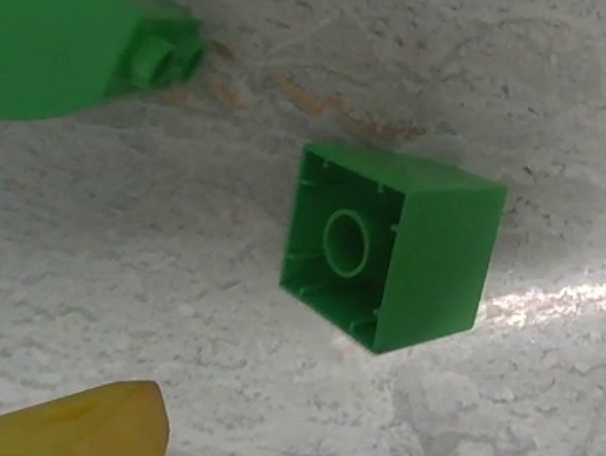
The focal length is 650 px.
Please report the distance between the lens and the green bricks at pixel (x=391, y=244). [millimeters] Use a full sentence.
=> Looking through the camera, the green bricks at pixel (x=391, y=244) is about 123 mm away.
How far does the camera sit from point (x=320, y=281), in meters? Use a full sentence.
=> The distance from the camera to point (x=320, y=281) is 0.138 m.
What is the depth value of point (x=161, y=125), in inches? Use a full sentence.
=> Along the camera's viewing axis, point (x=161, y=125) is 5.7 in out.
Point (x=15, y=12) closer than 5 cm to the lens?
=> No
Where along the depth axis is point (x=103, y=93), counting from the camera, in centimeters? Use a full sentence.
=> The estimated depth of point (x=103, y=93) from the camera is 11.4 cm.
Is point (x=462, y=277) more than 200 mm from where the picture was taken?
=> No
